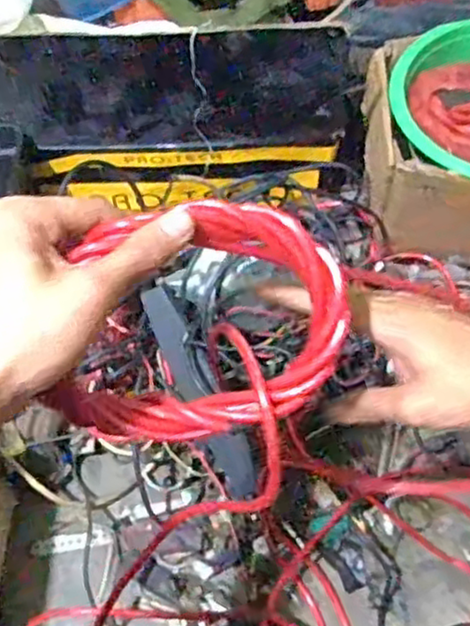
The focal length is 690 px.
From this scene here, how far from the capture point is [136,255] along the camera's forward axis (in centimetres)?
31.0

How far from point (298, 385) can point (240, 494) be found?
43.9 cm

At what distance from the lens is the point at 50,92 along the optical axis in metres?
0.775

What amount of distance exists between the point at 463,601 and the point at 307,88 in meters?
0.585

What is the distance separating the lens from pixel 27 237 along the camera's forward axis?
299 mm

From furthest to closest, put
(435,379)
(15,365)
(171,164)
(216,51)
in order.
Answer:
(171,164), (216,51), (435,379), (15,365)

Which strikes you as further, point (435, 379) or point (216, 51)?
point (216, 51)

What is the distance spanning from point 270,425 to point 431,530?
49.0cm

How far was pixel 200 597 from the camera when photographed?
73.5 cm

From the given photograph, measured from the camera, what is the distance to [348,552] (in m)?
0.749

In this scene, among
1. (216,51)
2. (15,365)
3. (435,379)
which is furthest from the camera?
(216,51)

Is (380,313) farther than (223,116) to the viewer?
No

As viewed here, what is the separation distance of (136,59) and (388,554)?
0.605m

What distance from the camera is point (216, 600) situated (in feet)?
2.410

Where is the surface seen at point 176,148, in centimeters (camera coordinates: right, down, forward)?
(-7.3, -20.4, 84.6)

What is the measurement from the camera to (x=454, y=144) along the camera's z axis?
76.8 cm

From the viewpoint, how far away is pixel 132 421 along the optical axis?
36.7 cm

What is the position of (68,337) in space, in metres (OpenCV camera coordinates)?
(-0.072, 0.011, 0.296)

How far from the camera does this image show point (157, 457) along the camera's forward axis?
797 millimetres

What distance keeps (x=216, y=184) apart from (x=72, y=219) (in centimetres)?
58.4

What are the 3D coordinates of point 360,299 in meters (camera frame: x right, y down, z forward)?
(0.071, -0.008, 0.396)

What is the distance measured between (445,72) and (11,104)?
541 millimetres

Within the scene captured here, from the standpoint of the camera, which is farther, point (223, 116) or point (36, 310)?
point (223, 116)
